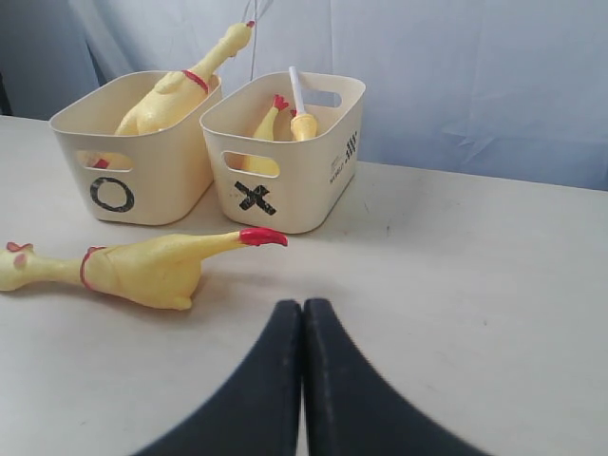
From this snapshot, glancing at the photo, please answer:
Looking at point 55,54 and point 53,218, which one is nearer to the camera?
point 53,218

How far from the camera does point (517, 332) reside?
481 mm

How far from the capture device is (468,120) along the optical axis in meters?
0.837

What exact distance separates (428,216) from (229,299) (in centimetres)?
30.4

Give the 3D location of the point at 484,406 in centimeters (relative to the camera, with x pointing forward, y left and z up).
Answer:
(41.6, -16.0, -17.4)

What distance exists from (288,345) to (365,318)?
1.410ft

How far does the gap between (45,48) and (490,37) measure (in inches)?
44.86

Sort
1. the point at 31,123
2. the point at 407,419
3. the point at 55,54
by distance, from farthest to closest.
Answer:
the point at 55,54 → the point at 31,123 → the point at 407,419

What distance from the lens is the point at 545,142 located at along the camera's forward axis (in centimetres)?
81.1

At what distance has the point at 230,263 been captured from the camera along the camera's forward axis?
591mm

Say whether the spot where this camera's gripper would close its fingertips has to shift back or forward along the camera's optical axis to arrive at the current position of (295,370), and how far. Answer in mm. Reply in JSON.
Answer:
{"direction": "back", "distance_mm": 30}

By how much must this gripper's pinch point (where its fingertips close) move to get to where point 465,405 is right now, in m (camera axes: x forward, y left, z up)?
(0.297, -0.145, -0.142)

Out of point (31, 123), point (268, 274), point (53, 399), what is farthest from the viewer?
point (31, 123)

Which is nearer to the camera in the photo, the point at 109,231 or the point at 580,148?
the point at 109,231

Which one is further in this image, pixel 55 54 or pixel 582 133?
pixel 55 54

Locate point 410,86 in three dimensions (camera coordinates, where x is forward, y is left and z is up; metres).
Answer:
(0.837, -0.193, 0.215)

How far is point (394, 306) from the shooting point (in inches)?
20.41

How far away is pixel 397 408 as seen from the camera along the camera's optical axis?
7.1cm

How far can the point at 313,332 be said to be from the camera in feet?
0.319

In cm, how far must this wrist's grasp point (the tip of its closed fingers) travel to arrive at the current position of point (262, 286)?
43.9

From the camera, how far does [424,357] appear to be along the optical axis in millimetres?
461

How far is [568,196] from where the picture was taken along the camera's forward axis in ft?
2.254

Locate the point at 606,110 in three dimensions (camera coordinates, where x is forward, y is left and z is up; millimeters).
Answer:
(747, -480, 154)

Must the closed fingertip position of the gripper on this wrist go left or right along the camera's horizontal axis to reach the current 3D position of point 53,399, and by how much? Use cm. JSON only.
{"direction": "left", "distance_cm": 23.1}

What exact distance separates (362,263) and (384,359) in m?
0.145

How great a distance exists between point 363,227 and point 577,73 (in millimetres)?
426

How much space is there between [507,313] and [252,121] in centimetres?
44.5
